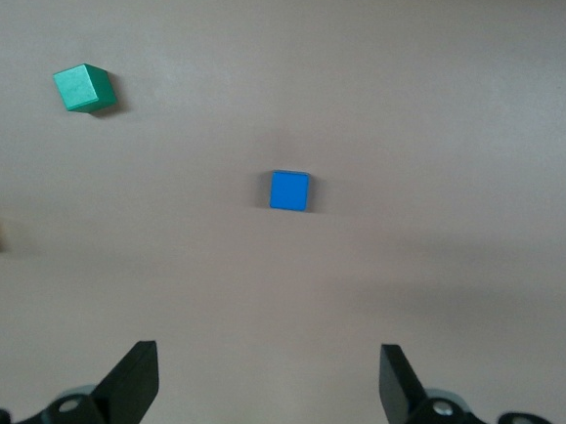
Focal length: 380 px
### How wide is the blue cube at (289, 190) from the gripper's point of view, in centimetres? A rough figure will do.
5 centimetres.

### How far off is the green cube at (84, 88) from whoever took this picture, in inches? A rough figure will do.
19 inches.

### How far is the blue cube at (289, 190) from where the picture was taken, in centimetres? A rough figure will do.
51 centimetres.

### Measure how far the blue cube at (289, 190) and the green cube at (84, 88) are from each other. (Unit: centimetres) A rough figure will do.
30 centimetres.

